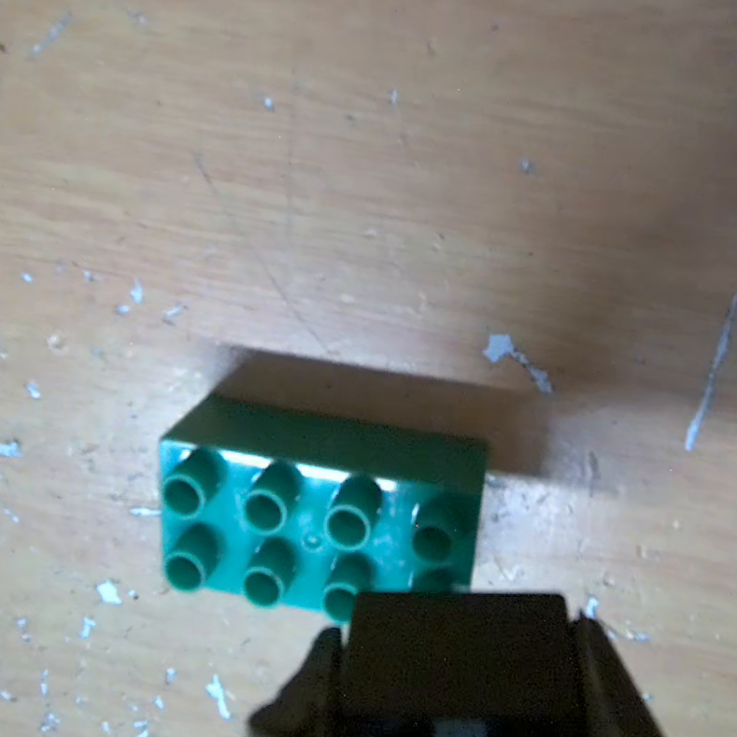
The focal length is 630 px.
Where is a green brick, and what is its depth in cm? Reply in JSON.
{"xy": [313, 510], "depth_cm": 11.8}
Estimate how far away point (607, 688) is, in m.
0.074
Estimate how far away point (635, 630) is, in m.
0.139
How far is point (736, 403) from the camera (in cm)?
12.3
